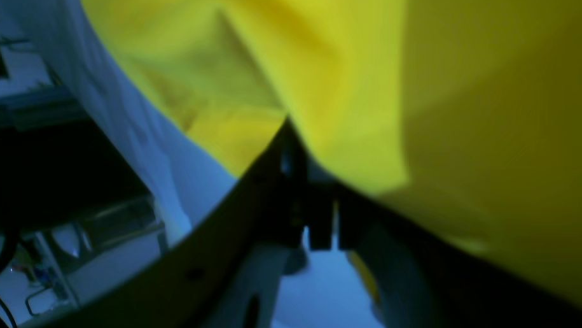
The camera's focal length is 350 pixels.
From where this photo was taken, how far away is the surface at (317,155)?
93 mm

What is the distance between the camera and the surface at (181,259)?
64 mm

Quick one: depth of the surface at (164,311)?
54 mm

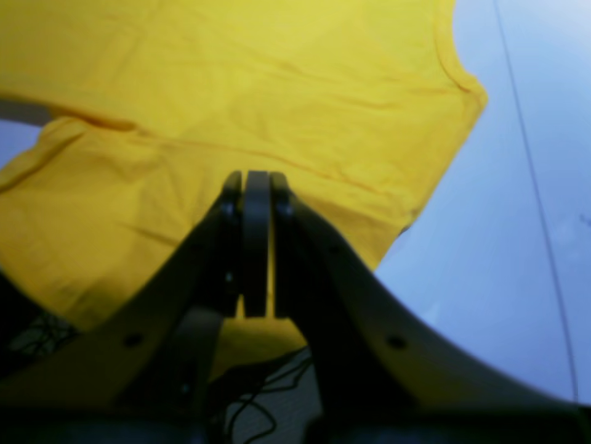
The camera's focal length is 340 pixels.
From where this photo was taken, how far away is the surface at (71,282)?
172 mm

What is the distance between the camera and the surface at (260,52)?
283 mm

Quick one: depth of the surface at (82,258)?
177 mm

